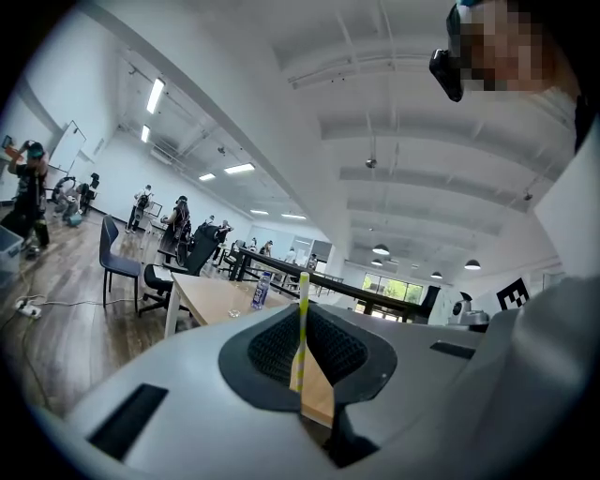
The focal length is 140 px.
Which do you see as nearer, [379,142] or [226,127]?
[226,127]

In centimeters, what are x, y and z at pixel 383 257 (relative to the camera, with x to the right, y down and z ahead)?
(381.0, 91.9, 595.7)

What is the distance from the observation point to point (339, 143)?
9.425 feet

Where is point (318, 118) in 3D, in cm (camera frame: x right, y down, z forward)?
(34.4, -239.2, 234.4)

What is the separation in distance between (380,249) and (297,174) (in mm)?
3573

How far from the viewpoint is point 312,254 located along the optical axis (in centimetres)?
584.8

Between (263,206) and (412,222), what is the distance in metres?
6.207

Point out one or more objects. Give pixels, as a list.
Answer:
- yellow-and-white striped straw (301, 328)

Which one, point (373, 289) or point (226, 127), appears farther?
point (373, 289)

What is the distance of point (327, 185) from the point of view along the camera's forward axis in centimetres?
344.4

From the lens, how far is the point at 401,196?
11.996ft

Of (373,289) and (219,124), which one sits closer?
(219,124)

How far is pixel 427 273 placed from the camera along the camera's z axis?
5.120 meters

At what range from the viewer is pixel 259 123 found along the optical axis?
1443 mm

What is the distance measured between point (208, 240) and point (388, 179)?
4.160 meters

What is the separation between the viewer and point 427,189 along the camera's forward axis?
9.692 feet

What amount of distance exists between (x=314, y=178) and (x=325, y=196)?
77.3 cm

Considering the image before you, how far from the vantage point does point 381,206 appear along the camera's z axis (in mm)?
4496
